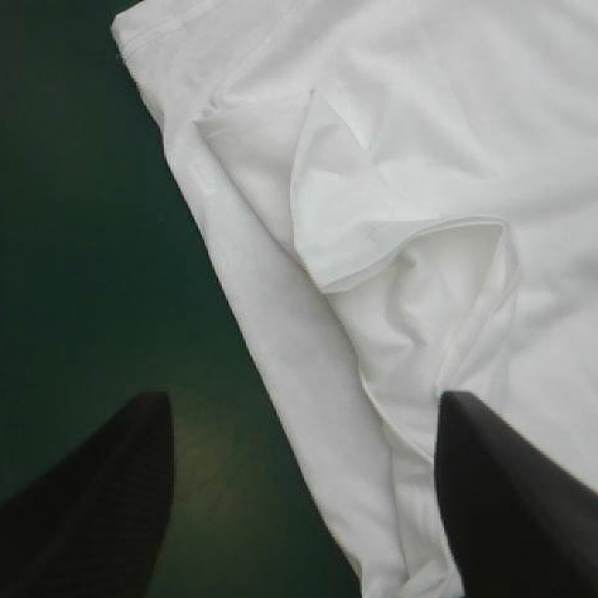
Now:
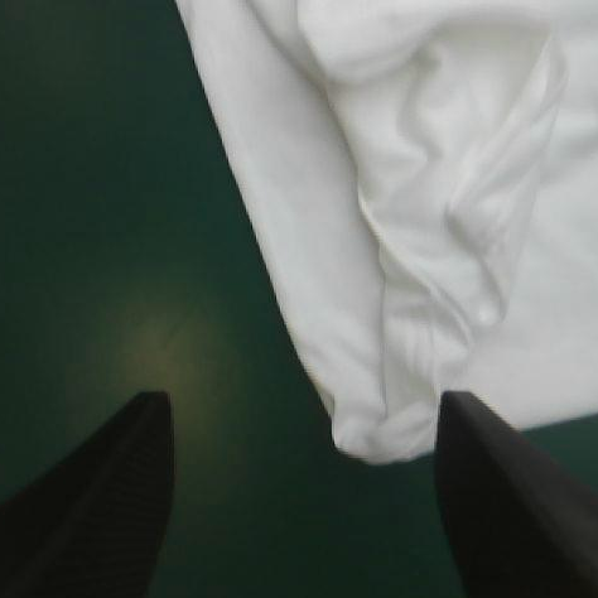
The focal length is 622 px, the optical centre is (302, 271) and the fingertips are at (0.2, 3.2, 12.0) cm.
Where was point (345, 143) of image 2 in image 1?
[342, 329]
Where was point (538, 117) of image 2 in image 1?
[501, 304]
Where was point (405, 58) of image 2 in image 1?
[386, 265]
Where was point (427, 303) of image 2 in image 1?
[427, 471]
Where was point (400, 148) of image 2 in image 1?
[389, 336]
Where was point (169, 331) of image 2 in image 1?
[212, 503]
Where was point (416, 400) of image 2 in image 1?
[430, 559]
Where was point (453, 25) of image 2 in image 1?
[424, 234]
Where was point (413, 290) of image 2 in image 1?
[415, 461]
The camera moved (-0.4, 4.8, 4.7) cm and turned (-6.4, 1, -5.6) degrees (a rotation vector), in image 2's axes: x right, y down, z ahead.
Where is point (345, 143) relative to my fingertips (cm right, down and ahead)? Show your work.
In image 1: (342, 329)
Lens distortion: small
Corrected for the turn = (342, 329) rotated by (6.4, -1, 5.6) degrees = (329, 263)
Disparity in y = 263 - 143 = 120 px
Pixels from centre = 263 - 271 = -8 px
Depth = (focal length · move down - pixels from centre · move ahead) / disparity = (622 · 4.8 - (-8) · 4.7) / 120 = (2985.6 - (-37.6)) / 120 = 3023.2 / 120 = 25.2 cm
Right of the camera = (x - centre x) · depth / focal length = (345 - 302) · 25.2 / 622 = 1.7 cm
Down from the camera = (y - centre y) · depth / focal length = (143 - 271) · 25.2 / 622 = -5.2 cm
Offset = (right, down, depth) - fingertips = (1.7, -5.2, 25.2) - (0.2, 3.2, 12.0) = (1.5, -8.4, 13.2) cm
Would closing now pinch that exact spot? no
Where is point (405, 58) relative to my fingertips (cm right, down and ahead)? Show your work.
In image 1: (386, 265)
Lens distortion: small
Corrected for the turn = (386, 265) rotated by (6.4, -1, 5.6) degrees = (379, 203)
Disparity in y = 203 - 58 = 145 px
Pixels from centre = 203 - 271 = -68 px
Depth = (focal length · move down - pixels from centre · move ahead) / disparity = (622 · 4.8 - (-68) · 4.7) / 145 = (2985.6 - (-319.6)) / 145 = 3305.2 / 145 = 22.8 cm
Right of the camera = (x - centre x) · depth / focal length = (405 - 302) · 22.8 / 622 = 3.8 cm
Down from the camera = (y - centre y) · depth / focal length = (58 - 271) · 22.8 / 622 = -7.8 cm
Offset = (right, down, depth) - fingertips = (3.8, -7.8, 22.8) - (0.2, 3.2, 12.0) = (3.6, -11.0, 10.8) cm
Would closing now pinch that exact spot? no
